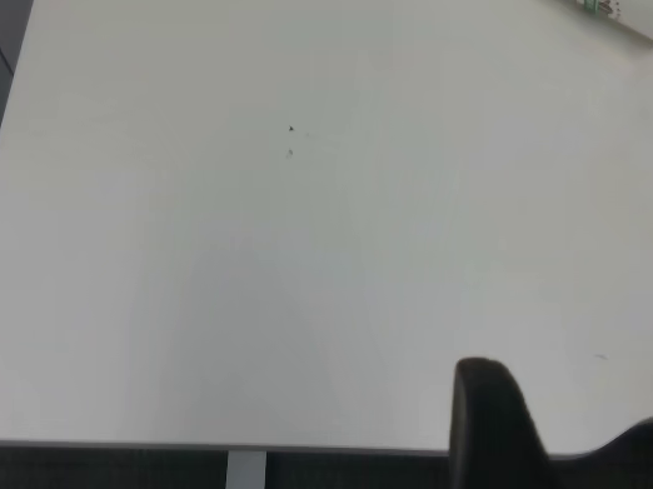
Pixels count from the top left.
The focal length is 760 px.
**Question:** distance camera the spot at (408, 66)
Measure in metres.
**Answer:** 0.607m

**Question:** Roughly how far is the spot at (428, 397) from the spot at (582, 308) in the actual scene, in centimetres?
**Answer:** 12.0cm

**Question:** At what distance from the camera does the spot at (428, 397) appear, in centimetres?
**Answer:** 48.6cm

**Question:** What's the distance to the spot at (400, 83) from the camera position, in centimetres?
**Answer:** 60.0cm

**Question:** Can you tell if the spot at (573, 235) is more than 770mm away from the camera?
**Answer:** nope

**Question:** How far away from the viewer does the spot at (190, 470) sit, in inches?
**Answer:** 53.8in

